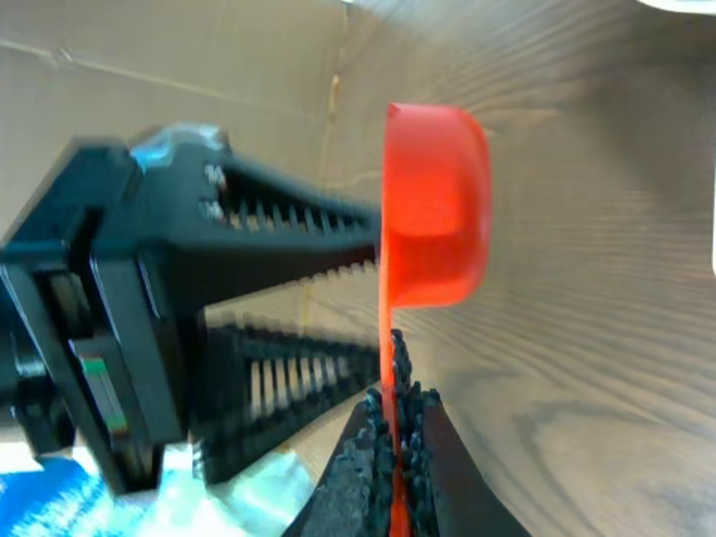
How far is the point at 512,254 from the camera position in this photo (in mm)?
351

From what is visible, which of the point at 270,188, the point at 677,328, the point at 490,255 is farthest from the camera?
the point at 490,255

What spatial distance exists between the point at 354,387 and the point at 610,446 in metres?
0.166

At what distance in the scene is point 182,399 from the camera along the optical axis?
13.5 cm

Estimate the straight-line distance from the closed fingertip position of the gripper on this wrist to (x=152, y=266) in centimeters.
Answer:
6.2

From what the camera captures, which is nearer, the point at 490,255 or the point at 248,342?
the point at 248,342

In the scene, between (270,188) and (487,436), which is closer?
(270,188)

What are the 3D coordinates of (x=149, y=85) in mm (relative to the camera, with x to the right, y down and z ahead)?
(-324, -285, 769)

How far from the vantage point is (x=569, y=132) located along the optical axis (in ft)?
1.022

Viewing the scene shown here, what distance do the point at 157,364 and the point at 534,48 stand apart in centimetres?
35.1

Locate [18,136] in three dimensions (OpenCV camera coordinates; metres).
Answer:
(-0.486, -0.190, 0.716)

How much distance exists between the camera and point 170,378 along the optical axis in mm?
128

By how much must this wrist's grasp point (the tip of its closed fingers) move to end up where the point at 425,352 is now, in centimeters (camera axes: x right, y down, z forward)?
(5.9, 4.5, 35.8)

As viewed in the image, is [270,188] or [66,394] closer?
[66,394]

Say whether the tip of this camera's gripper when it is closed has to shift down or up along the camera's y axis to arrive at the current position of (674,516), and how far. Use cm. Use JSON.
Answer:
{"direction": "down", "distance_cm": 8.1}

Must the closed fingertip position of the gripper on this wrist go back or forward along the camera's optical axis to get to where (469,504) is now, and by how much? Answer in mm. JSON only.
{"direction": "back", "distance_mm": 36}

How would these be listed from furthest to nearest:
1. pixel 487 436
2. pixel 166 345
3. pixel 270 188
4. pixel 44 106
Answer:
pixel 44 106 > pixel 487 436 > pixel 270 188 > pixel 166 345

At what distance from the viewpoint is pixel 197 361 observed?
0.580 feet

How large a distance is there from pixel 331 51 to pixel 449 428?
0.889m

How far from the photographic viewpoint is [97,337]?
115 millimetres

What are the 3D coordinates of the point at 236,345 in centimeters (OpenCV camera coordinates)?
(-4.5, 2.9, 18.5)

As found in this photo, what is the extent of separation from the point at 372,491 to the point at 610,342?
0.240 m

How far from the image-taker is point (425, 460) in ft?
0.227

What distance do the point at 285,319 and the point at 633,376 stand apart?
2.223 ft

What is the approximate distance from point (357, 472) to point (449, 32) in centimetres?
51.1

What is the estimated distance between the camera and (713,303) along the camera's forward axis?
21.1 cm

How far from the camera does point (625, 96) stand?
0.271 m
